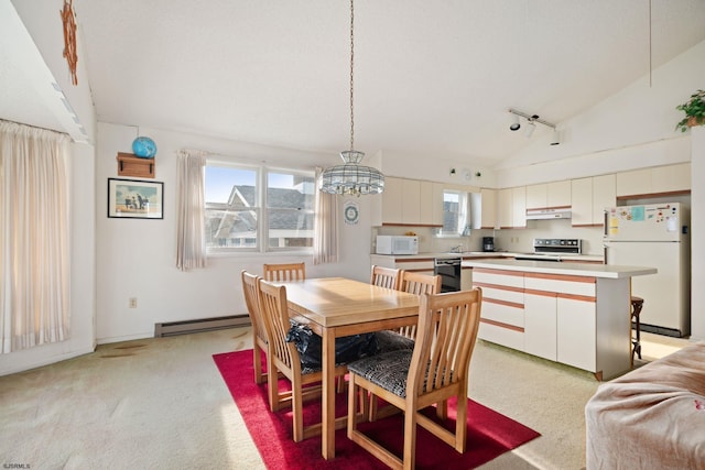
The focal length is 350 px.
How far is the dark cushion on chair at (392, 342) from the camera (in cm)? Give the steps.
Endpoints: (376, 343), (414, 341)
Real span ≈ 25.8 cm
Apparent span = √((414 − 376)² + (343 − 341)²) = 38 px
Depth = focal length × real span ÷ apparent span = 350 × 25.8 ÷ 38 = 237.6 cm
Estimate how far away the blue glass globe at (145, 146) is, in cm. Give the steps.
Endpoints: (131, 147), (157, 147)
Real span ≈ 28.1 cm
Apparent span = 157 − 131 = 26 px
Depth = focal length × real span ÷ apparent span = 350 × 28.1 ÷ 26 = 378.3 cm
